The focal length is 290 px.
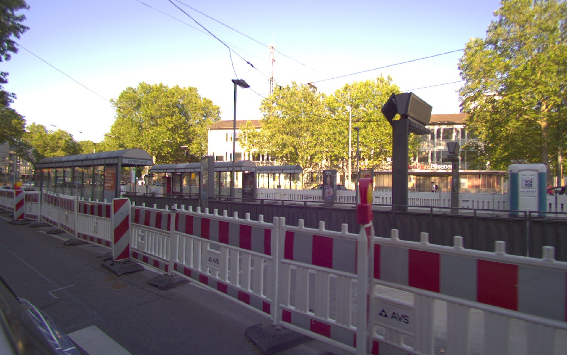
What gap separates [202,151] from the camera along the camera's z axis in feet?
221

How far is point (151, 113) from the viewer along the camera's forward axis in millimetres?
56620

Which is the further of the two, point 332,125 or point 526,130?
point 332,125

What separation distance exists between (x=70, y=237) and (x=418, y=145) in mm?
45408

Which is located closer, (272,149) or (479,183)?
(479,183)

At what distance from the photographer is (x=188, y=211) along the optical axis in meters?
11.0

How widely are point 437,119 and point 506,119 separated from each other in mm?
26432

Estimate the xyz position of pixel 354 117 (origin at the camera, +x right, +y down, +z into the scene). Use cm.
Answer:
(1223, -939, 4795)

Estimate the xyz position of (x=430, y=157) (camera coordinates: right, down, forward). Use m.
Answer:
(25.83, -3.08, 50.28)

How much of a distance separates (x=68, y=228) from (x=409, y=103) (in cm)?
864

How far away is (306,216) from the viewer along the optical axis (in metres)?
7.29

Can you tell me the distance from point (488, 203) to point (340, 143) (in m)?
30.3

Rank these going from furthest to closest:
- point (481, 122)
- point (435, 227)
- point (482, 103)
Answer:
1. point (481, 122)
2. point (482, 103)
3. point (435, 227)

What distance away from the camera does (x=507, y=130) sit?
2865 centimetres

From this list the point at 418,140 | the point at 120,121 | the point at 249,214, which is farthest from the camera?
the point at 120,121

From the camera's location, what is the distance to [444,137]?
49953 millimetres

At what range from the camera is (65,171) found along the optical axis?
1752 cm

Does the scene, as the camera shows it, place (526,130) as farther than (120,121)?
No

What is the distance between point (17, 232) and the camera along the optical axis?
339 inches

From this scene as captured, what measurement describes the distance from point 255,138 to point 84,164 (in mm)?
29728

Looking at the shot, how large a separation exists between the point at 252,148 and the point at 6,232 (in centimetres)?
4114

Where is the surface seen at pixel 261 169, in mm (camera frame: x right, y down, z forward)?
(-1638, -670, 27988)

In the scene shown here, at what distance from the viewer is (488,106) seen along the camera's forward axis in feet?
86.4
